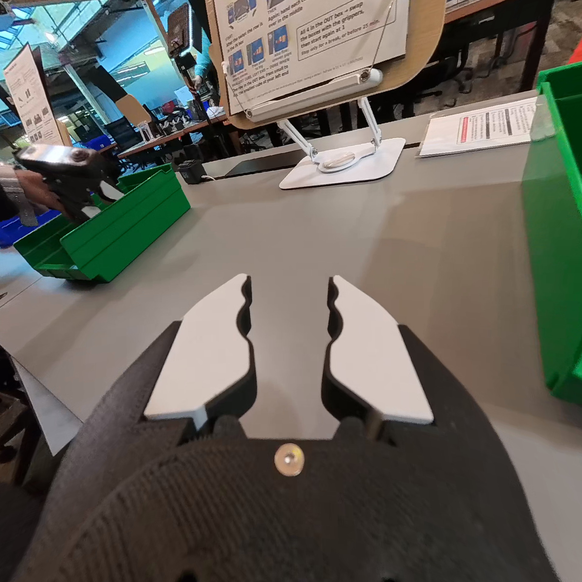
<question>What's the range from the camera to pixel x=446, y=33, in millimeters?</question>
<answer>1247 mm</answer>
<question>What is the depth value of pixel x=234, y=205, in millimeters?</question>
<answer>530 mm</answer>
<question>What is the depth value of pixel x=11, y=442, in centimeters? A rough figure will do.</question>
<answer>122 cm</answer>
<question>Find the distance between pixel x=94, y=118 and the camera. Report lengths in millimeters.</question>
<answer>4976 mm</answer>
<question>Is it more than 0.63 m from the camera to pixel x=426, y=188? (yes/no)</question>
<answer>no</answer>
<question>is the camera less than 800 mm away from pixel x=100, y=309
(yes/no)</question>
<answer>yes</answer>
